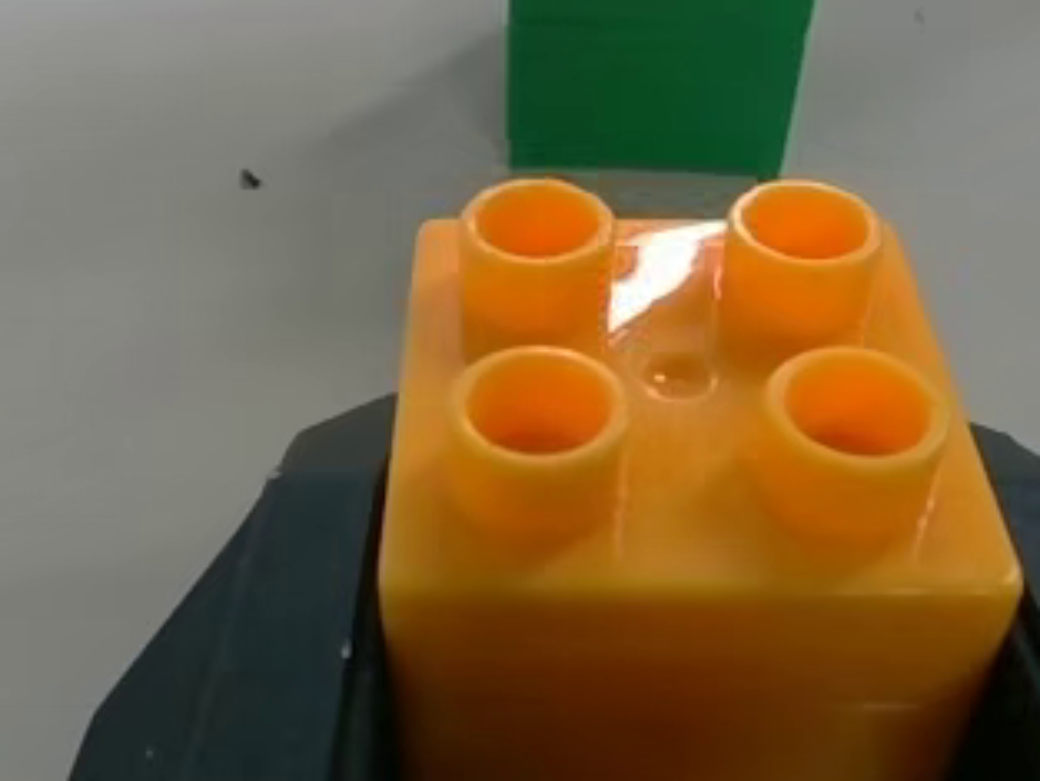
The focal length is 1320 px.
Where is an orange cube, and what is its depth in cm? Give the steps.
Location: (702, 566)
Edges: (380, 566), (1015, 566)
Span in pixels = 1015 - 380 = 635 px
Real span ≈ 3.2 cm
Distance from the camera = focal length · real span / span in pixels = 1320 · 3.2 / 635 = 6.7 cm
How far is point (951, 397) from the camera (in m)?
0.078
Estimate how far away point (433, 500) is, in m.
0.070
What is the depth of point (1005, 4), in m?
0.182
